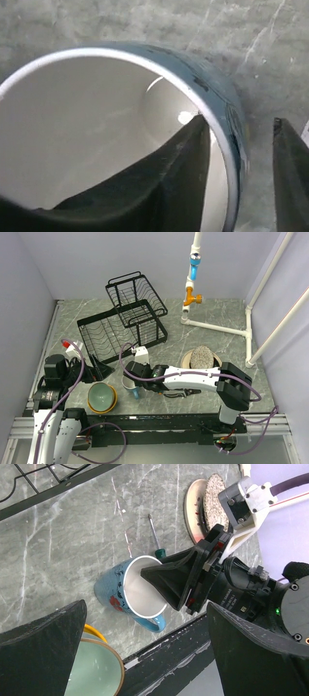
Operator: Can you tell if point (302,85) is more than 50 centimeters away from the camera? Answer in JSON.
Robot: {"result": false}
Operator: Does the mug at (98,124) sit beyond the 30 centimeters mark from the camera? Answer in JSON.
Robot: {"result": false}
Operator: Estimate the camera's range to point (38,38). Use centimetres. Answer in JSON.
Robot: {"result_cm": 24.6}
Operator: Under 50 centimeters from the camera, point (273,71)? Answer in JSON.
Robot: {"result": true}
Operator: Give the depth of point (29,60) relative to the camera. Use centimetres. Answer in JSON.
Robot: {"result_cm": 25.1}
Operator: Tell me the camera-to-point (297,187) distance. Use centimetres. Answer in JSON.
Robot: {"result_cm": 8.2}
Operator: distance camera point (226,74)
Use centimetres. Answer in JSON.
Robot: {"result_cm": 21.5}
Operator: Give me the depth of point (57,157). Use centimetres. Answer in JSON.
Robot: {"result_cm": 17.3}
